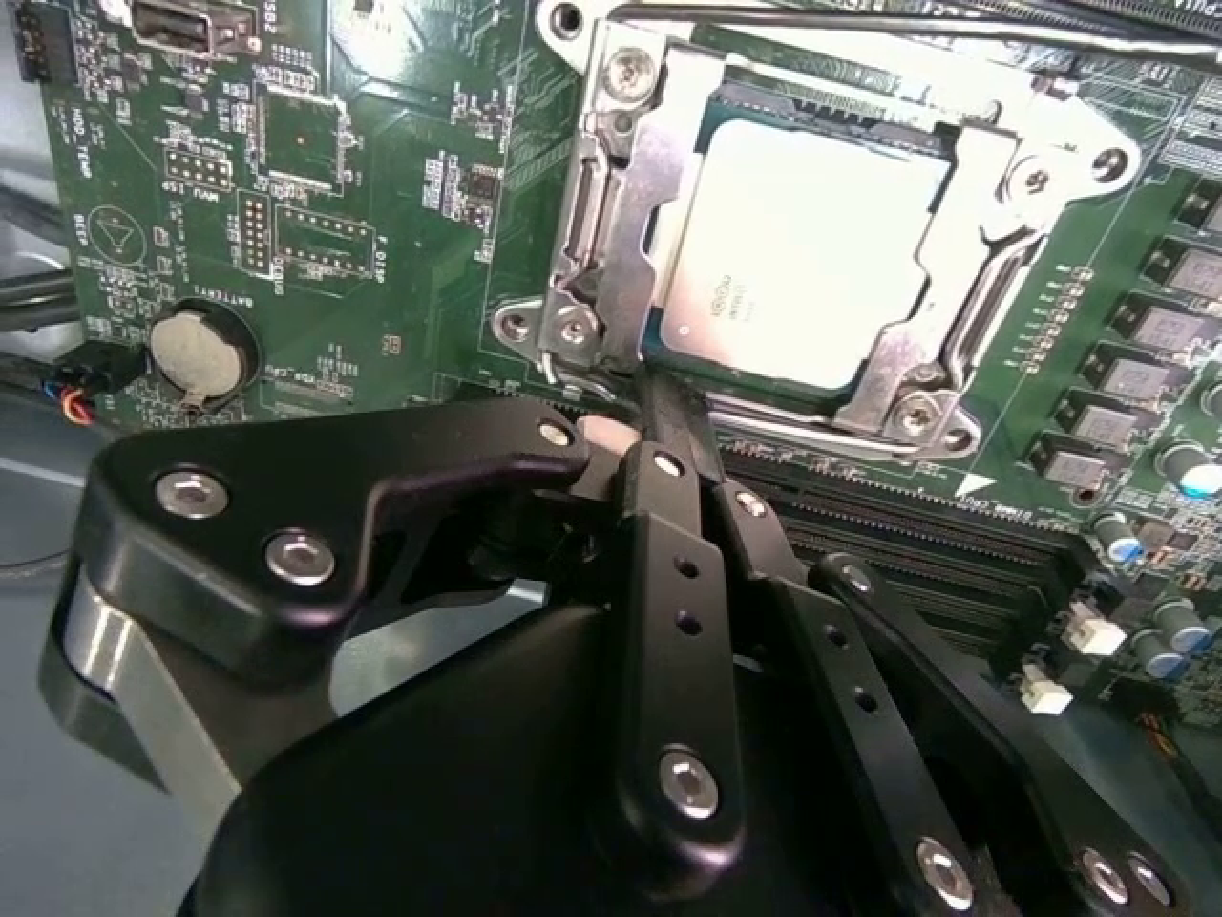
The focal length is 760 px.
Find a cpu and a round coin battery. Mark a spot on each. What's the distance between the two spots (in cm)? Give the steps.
Cpu: at (802, 247), depth ~ 13.4 cm
Round coin battery: at (197, 354), depth ~ 16.2 cm
Difference across the image ~ 12.5 cm
Depth difference = 16.2 - 13.4 = 2.8 cm
Distance = sqrt(difference across the image**2 + depth difference**2) = sqrt(12.5**2 + 2.8**2) = 12.8 cm
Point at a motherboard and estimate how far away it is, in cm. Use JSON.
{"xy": [361, 174], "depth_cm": 14.5}
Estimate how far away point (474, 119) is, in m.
0.137
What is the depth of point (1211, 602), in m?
0.175
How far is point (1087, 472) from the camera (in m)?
0.153
